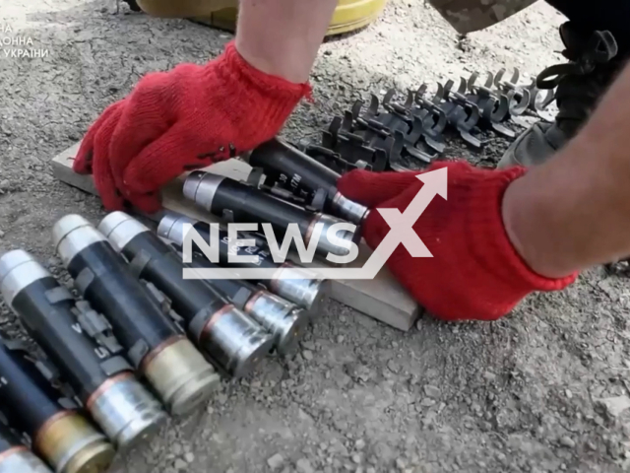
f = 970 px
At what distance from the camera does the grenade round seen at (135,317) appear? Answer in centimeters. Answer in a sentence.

It's 76.3 centimeters away.

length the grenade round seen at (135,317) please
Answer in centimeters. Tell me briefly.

18.0 centimeters or so.

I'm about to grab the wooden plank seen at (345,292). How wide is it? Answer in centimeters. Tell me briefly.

Maybe 10.0 centimeters.

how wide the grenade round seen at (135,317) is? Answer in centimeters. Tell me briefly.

The grenade round seen at (135,317): about 4.3 centimeters.

